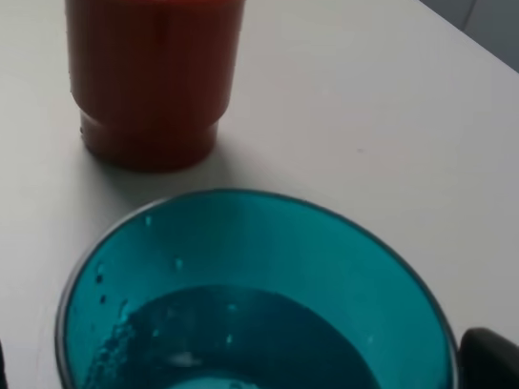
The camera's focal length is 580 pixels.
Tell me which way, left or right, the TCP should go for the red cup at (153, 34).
Left.

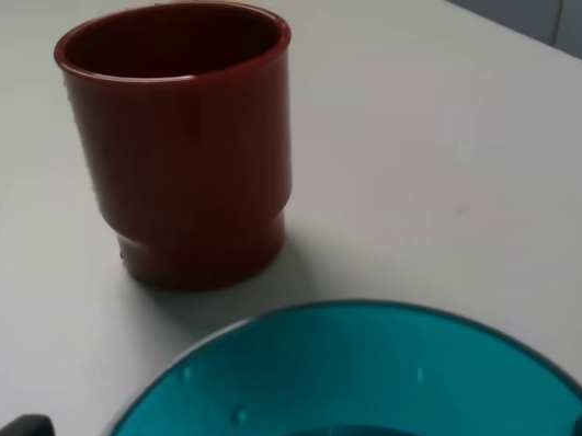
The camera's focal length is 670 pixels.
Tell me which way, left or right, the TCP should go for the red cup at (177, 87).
Left.

